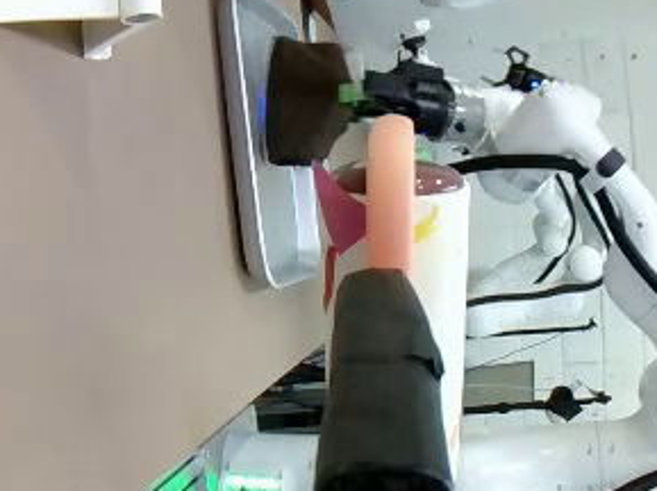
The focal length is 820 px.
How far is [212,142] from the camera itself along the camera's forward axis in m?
0.849

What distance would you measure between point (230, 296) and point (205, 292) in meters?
0.079

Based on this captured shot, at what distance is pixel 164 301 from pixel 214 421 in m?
0.152

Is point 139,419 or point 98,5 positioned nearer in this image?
point 98,5

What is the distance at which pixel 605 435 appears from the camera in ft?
3.273

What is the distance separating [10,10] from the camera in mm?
463

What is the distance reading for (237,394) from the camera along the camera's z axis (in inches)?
33.53

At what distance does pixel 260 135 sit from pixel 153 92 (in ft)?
1.061

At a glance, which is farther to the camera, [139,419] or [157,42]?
[157,42]

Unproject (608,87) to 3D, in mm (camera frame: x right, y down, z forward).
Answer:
(1412, -832, 4012)

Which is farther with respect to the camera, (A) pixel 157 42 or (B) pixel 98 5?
(A) pixel 157 42

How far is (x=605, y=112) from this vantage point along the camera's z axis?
13.174 ft

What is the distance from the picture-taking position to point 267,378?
3.127 feet

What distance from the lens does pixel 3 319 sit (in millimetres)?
454

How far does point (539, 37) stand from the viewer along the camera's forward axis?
13.439 feet

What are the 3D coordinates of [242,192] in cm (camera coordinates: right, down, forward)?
(-9.3, -5.9, 88.8)

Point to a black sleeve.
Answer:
(383, 421)

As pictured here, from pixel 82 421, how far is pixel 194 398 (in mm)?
204
